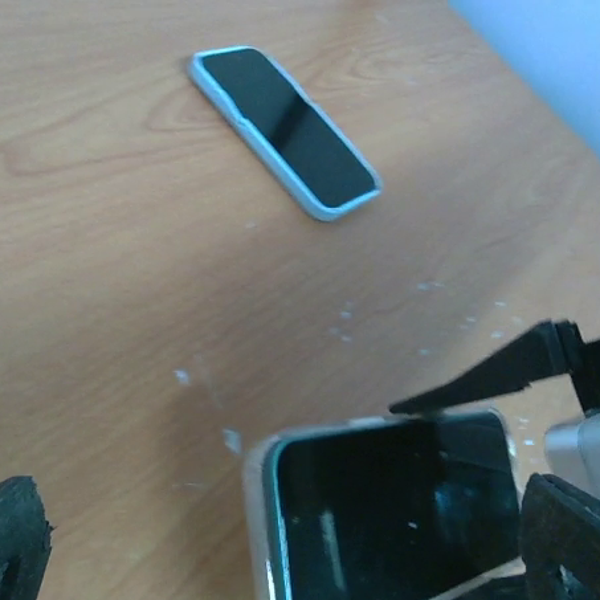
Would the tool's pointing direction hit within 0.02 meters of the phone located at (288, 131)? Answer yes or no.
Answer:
no
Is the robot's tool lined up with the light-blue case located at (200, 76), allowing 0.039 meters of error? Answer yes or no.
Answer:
no
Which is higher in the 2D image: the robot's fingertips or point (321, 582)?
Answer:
The robot's fingertips are higher in the 2D image.
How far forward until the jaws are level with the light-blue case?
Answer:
The light-blue case is 0.319 meters ahead.
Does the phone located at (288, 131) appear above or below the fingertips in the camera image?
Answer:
In the camera image, the phone located at (288, 131) is above the fingertips.
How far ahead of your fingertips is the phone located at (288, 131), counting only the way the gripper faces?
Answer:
0.313 meters forward.
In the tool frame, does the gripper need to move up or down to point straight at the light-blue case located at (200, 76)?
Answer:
You'd move up.
